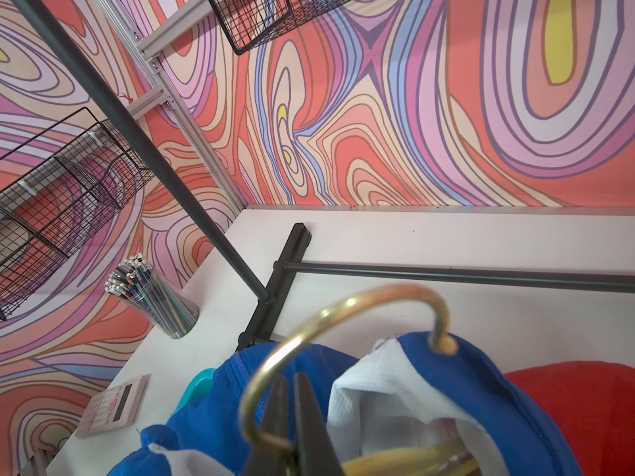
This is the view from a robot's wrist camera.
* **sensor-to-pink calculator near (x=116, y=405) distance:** 0.49 m
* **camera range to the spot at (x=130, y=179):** 0.61 m
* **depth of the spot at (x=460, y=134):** 0.48 m
